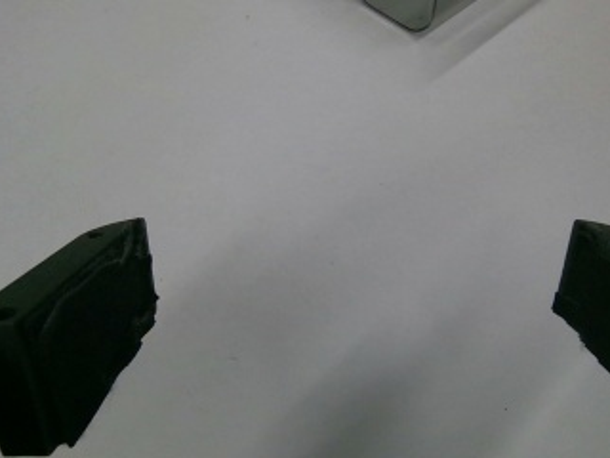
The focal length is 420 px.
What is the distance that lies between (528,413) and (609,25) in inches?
8.26

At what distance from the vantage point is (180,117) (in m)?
0.213

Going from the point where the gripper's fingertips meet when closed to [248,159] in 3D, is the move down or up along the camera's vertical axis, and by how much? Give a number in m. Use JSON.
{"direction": "up", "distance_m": 0.040}

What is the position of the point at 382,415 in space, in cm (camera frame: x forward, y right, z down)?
(13.9, 2.6, 6.3)

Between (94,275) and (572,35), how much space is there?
254 millimetres

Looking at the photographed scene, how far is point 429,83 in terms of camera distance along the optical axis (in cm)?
20.7

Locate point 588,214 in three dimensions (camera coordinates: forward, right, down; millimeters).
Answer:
(164, 117, -6)

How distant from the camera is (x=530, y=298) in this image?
0.495 feet

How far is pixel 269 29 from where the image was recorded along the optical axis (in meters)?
0.239

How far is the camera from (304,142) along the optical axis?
19.7 centimetres

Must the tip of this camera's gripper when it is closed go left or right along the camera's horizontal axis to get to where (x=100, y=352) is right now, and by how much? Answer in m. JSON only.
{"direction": "left", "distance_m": 0.051}

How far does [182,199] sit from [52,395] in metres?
0.133

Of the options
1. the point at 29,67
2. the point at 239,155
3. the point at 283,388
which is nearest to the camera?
the point at 283,388

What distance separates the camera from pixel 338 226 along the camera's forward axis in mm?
175

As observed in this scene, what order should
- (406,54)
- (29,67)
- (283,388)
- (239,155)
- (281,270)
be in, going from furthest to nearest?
(29,67), (406,54), (239,155), (281,270), (283,388)

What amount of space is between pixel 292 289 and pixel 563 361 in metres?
0.101

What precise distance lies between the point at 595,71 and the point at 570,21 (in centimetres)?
3.9

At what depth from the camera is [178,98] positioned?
0.220 metres

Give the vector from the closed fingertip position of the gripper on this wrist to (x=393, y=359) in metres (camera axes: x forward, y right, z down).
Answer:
(0.034, 0.016, 0.039)

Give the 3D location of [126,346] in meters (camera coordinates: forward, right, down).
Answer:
(0.080, -0.034, 0.022)

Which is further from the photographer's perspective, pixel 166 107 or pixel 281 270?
pixel 166 107

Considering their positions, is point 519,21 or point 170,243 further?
point 519,21

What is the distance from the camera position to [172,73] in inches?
9.02

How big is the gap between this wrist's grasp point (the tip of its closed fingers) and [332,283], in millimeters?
52

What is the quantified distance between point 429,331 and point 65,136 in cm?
19.8

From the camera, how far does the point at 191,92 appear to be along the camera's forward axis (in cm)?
22.1

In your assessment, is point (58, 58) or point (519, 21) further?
point (58, 58)
